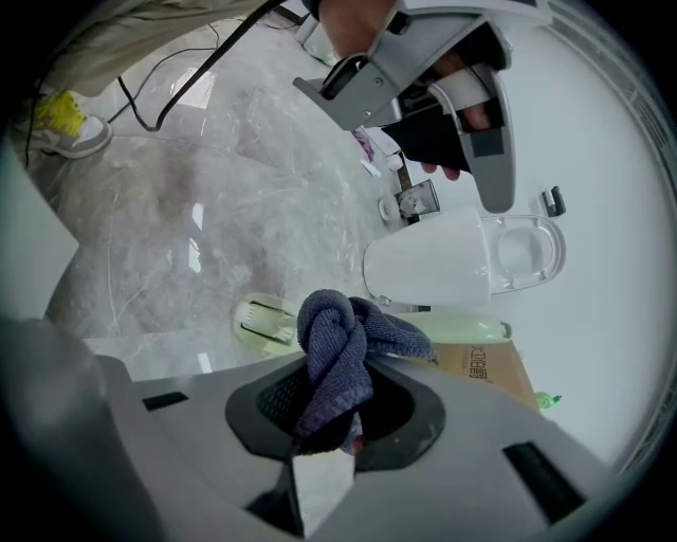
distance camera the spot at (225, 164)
30.0 cm

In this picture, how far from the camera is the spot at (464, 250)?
36.8 cm

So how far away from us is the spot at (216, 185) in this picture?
28.7 cm

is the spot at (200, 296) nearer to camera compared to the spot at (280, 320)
yes

